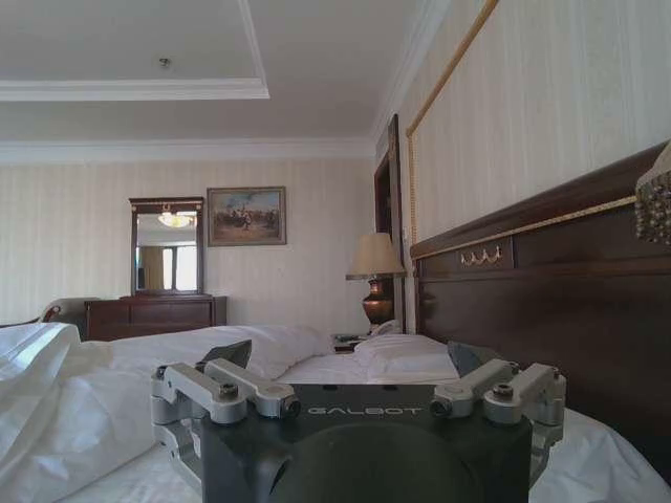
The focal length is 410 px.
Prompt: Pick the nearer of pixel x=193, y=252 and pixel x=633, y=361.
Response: pixel x=633, y=361

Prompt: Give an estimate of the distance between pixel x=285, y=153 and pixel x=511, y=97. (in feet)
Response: 9.9 ft

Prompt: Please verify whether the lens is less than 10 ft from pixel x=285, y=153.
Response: nope

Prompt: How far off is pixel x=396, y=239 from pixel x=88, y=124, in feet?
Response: 9.3 ft

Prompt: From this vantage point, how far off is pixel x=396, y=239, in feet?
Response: 10.0 ft

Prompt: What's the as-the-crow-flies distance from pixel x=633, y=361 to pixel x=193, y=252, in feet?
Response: 12.2 ft

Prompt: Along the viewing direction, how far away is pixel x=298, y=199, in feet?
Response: 13.4 ft

